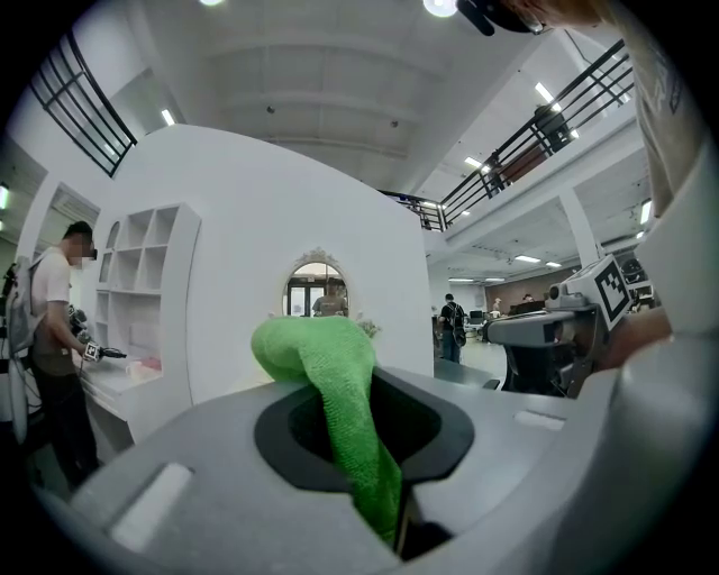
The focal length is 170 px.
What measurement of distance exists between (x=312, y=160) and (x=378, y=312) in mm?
1561

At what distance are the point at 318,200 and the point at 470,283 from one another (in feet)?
22.89

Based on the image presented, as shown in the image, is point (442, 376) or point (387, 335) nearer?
point (387, 335)

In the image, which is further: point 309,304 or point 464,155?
point 464,155

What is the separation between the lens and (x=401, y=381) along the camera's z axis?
84mm

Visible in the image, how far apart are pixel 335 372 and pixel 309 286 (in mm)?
1194

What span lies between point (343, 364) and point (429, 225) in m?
4.37

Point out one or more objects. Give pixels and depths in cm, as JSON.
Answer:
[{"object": "cloth", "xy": [334, 386], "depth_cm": 7.2}]

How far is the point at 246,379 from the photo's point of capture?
909mm

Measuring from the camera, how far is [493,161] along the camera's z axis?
2.35 m

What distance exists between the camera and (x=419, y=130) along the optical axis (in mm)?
3715

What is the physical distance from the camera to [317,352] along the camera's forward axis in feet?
0.26

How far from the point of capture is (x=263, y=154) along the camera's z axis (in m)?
1.31

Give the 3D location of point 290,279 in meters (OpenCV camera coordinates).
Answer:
(-0.484, -0.035, 1.171)

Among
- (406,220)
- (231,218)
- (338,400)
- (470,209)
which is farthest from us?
(470,209)

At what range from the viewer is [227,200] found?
3.804 feet

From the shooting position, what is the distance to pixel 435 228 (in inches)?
150.82

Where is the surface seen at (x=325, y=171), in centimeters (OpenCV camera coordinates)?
(-30.8, -107.0, 142.1)
